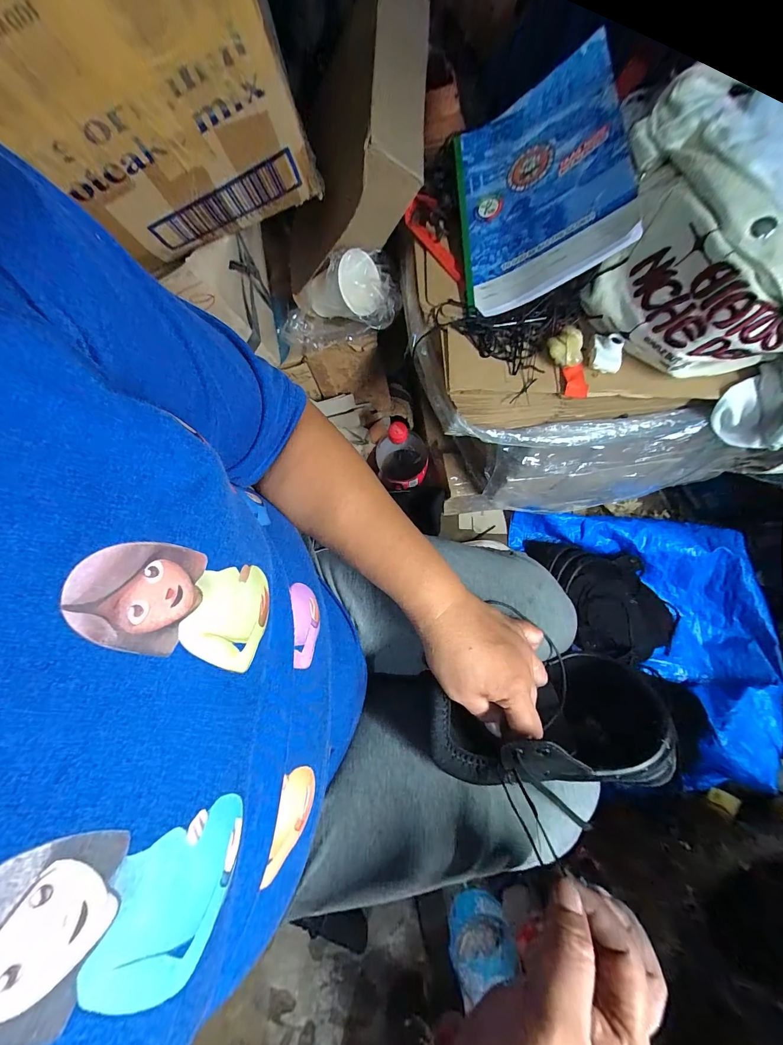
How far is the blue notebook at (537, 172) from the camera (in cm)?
38.3
